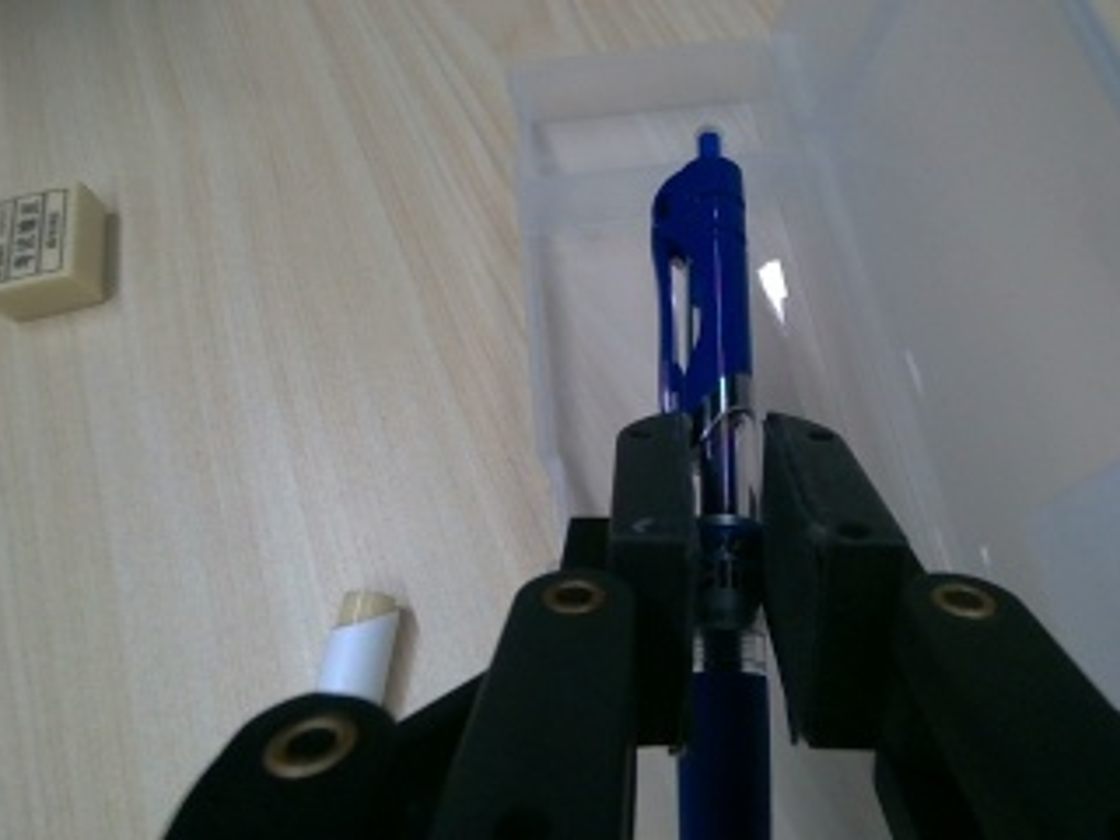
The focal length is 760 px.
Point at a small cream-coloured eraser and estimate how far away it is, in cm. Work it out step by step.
Position in the image: (47, 250)
Endpoints: (39, 195), (45, 318)
Apparent span = sqrt((45 - 39)^2 + (318 - 195)^2) = 123 px
Physical span ≈ 3.2 cm
Distance = focal length * physical span / apparent span = 760 * 3.2 / 123 = 19.8 cm
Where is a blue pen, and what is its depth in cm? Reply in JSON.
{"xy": [701, 197], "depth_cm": 11.0}
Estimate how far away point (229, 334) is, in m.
0.190
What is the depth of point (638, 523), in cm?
7.2
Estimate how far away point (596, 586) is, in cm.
6.6
